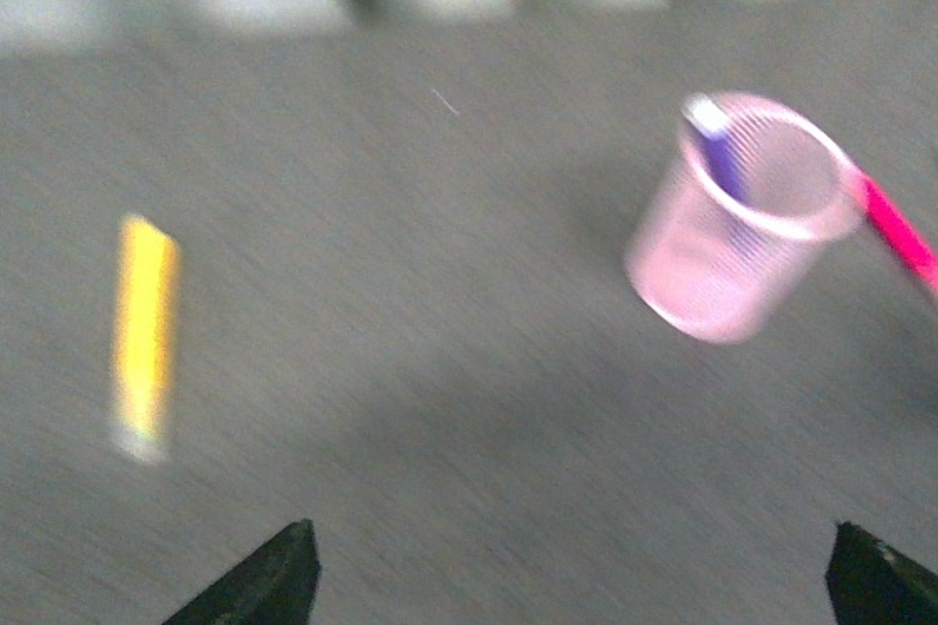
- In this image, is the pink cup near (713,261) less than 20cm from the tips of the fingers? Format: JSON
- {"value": false}
